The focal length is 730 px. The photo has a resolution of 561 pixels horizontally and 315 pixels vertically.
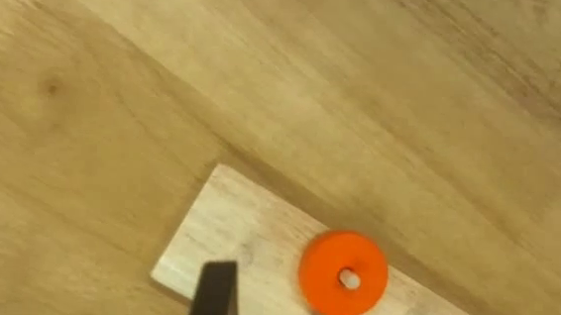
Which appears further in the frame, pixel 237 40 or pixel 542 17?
pixel 542 17

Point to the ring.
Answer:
(319, 266)

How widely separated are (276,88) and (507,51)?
0.344ft

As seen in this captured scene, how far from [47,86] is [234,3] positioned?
0.079 metres

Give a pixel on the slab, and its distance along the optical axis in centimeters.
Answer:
(218,225), 28.9 centimeters

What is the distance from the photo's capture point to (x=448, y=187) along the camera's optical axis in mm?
318

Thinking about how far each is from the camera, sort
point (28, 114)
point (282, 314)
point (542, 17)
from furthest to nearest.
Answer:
point (542, 17)
point (282, 314)
point (28, 114)

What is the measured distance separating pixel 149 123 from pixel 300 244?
78 millimetres

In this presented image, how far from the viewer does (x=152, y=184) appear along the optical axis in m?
0.290

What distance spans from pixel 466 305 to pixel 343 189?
0.266 feet

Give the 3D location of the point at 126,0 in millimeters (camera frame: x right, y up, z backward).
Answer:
(-58, 59, -282)

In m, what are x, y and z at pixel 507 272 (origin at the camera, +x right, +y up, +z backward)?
(0.104, -0.053, -0.329)

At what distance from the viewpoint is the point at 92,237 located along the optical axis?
11.27 inches

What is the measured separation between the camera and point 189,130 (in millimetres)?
291

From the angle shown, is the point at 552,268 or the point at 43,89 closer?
the point at 43,89

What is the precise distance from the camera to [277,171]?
11.84 inches

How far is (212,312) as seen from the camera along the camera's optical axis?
131mm

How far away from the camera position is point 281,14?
0.296 meters

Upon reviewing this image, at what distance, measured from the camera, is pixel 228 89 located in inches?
11.54
